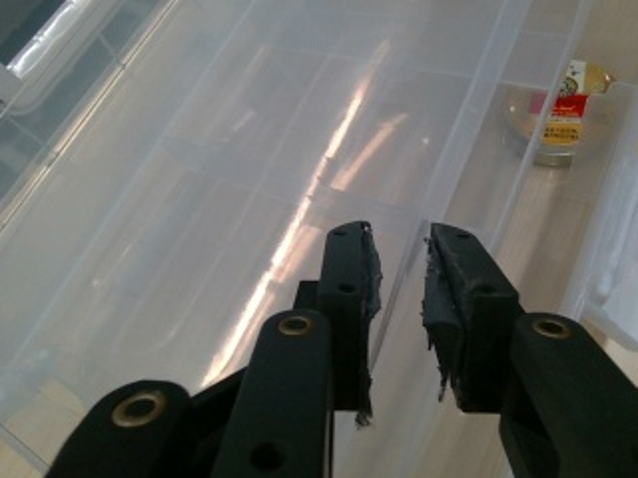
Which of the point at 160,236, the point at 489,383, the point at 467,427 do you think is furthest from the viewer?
the point at 160,236

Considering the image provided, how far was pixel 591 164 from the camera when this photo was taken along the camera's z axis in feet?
0.859

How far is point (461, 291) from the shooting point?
0.080 metres

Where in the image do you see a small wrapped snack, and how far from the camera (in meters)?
(561,106), 0.256 meters

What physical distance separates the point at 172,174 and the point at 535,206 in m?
0.243

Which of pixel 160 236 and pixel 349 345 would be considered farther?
pixel 160 236

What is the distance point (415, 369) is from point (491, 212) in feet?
0.367

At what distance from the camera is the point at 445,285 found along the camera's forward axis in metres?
0.089

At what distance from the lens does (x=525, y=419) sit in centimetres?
6.8

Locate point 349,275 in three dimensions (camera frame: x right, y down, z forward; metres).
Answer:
(0.006, 0.007, 0.088)

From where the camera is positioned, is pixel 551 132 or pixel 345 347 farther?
pixel 551 132

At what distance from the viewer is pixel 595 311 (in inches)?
6.07

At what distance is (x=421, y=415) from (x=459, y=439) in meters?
0.023

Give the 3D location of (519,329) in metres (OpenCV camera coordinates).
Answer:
(0.034, 0.015, 0.070)

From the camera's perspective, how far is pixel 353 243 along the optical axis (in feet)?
0.332

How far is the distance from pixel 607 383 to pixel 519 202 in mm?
234

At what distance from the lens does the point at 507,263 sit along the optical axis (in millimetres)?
255

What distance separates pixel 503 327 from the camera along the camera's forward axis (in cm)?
7.5

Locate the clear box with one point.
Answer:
[238,218]
